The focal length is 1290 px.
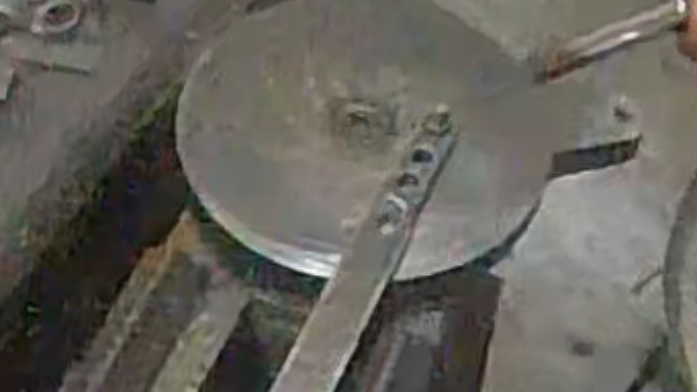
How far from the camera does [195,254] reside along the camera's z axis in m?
0.623

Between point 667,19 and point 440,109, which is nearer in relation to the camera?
point 440,109

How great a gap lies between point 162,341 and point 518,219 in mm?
179

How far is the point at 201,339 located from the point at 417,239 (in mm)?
113

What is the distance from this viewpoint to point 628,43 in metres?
0.709

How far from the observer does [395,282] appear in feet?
1.944

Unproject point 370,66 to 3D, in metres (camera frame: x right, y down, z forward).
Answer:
(0.012, -0.067, 0.662)

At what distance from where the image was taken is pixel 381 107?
2.144ft

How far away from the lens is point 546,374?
0.814 metres

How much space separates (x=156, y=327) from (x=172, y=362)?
19mm

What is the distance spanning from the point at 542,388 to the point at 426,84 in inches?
9.95

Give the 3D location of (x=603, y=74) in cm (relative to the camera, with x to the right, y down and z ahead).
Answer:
(13.8, -6.6, 69.8)

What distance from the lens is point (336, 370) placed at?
564mm

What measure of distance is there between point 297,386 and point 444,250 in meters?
0.104

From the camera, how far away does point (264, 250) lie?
23.82 inches

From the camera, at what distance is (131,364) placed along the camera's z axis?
0.603 meters

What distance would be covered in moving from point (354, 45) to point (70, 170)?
0.532 ft

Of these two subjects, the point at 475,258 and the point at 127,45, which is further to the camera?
the point at 127,45

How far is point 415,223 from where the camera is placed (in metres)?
0.610

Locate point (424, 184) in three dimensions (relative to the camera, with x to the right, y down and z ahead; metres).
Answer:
(0.036, -0.006, 0.623)

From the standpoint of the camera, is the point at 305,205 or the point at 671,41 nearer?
the point at 305,205
